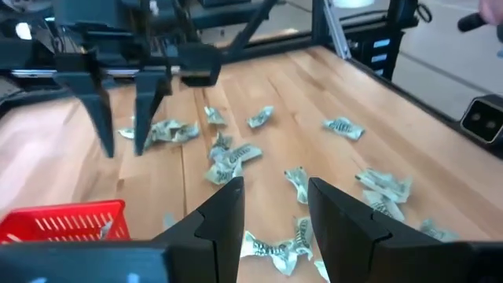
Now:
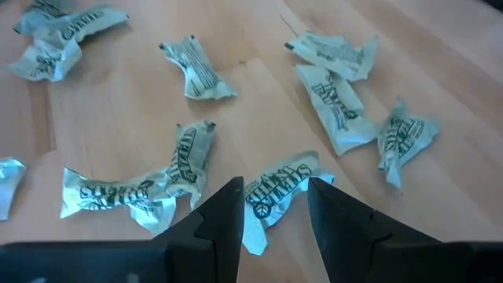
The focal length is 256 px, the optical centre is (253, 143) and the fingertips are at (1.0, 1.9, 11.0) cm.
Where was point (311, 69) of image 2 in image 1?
[371, 193]
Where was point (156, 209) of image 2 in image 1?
[286, 261]
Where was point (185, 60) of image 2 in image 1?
[299, 181]
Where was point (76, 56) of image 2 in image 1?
[240, 174]
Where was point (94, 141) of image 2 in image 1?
[250, 220]
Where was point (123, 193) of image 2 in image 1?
[272, 248]
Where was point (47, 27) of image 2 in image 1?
[221, 155]
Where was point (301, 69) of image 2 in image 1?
[365, 193]
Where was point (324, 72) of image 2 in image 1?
[379, 196]
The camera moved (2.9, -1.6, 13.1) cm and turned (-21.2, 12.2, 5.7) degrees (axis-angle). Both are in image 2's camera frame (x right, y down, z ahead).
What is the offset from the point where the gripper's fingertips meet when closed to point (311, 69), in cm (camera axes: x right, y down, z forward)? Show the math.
In image 1: (371, 193)
Lens distortion: small
Corrected for the turn = (371, 193) rotated by (21.2, -12.2, -5.7) degrees = (309, 88)
Disparity in y = 88 - 69 = 19 px
Pixels from centre = 88 - 143 = -55 px
Depth = (focal length * move down - pixels from centre * move ahead) / disparity = (256 * (-1.6) - (-55) * 13.1) / 19 = (-409.6 - (-720.5)) / 19 = 310.9 / 19 = 16.4 cm
Right of the camera = (x - centre x) * depth / focal length = (311 - 253) * 16.4 / 256 = 3.7 cm
Down from the camera = (y - centre y) * depth / focal length = (69 - 143) * 16.4 / 256 = -4.7 cm
Offset = (right, down, depth) - fingertips = (3.7, -4.7, 16.4) - (1.0, 1.9, 11.0) = (2.7, -6.6, 5.4) cm
Between the fingers? no
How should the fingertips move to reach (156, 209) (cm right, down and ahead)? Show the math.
In image 1: (286, 261)
Lens distortion: small
Corrected for the turn = (286, 261) rotated by (21.2, -12.2, -5.7) degrees = (236, 157)
Disparity in x = 236 - 156 = 80 px
Pixels from centre = 236 - 253 = -17 px
Depth = (focal length * move right - pixels from centre * move ahead) / disparity = (256 * 2.9 - (-17) * 13.1) / 80 = (742.4 - (-222.7)) / 80 = 965.1 / 80 = 12.1 cm
Right of the camera = (x - centre x) * depth / focal length = (156 - 253) * 12.1 / 256 = -4.6 cm
Down from the camera = (y - centre y) * depth / focal length = (209 - 143) * 12.1 / 256 = 3.1 cm
Offset = (right, down, depth) - fingertips = (-4.6, 3.1, 12.1) - (1.0, 1.9, 11.0) = (-5.6, 1.2, 1.1) cm
Between the fingers? no
